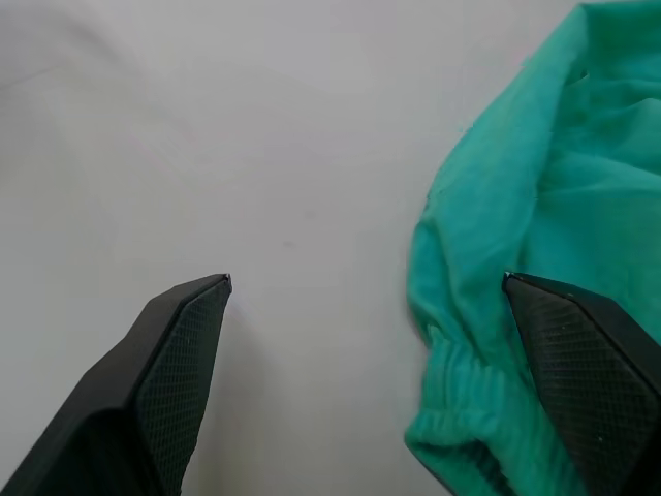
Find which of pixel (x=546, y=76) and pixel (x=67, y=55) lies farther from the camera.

Pixel (x=67, y=55)

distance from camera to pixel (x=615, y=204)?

11.1 cm

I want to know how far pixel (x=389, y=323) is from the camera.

11.2 cm

